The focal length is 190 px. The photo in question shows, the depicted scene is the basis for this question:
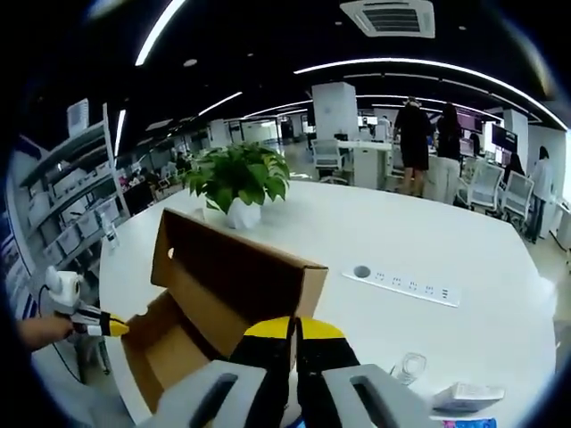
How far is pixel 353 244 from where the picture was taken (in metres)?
0.517

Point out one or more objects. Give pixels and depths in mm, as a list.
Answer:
- lid [232,276]: 202 mm
- plant [236,178]: 550 mm

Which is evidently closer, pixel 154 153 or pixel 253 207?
pixel 253 207

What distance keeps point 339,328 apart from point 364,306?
0.072 metres

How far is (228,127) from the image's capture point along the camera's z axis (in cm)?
531.3

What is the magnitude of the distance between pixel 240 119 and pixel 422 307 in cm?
653.2

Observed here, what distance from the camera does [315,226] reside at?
62.9 cm

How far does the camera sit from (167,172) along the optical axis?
15.217 ft

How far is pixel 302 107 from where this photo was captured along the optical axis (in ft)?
16.328

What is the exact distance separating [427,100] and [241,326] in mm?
6708

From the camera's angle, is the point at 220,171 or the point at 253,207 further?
the point at 253,207

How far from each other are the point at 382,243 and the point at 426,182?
2.425m

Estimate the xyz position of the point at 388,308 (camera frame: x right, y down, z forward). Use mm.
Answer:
(188, 159, 317)

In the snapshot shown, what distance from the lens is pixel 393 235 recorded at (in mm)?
527

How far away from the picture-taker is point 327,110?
450.0 cm

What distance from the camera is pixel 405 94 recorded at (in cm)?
390.2

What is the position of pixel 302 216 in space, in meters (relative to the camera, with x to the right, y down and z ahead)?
(0.034, -0.049, 0.713)

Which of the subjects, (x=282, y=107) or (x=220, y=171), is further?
(x=282, y=107)
